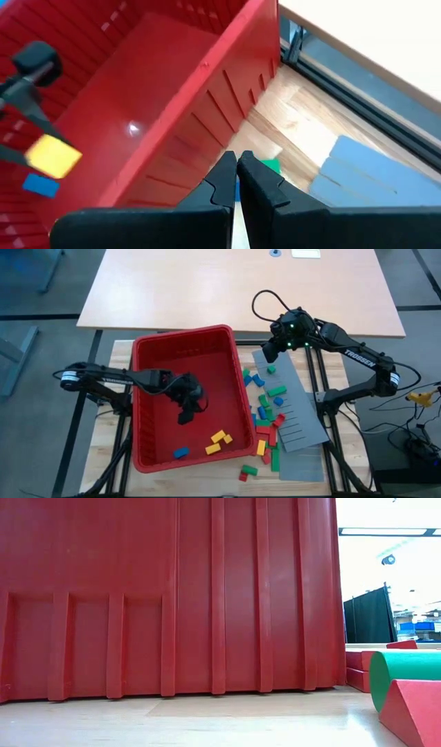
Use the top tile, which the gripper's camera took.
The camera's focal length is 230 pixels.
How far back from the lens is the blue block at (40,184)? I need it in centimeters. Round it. 46 cm
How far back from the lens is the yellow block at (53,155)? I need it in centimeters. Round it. 26 cm
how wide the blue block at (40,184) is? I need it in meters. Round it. 0.03 m
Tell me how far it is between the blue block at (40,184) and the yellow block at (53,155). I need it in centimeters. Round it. 29 cm
